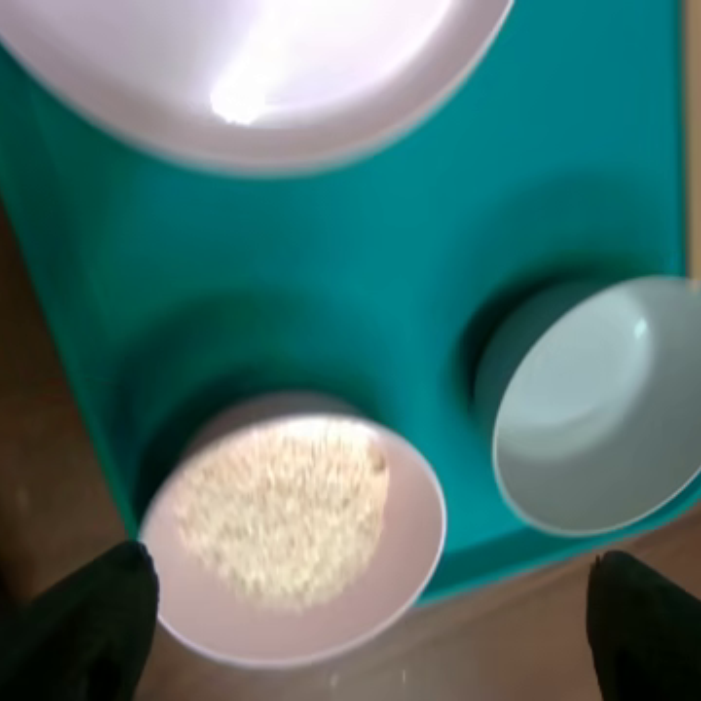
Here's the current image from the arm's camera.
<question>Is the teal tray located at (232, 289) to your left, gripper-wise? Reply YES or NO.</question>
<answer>YES</answer>
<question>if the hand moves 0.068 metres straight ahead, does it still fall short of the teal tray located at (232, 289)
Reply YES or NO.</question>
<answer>YES</answer>
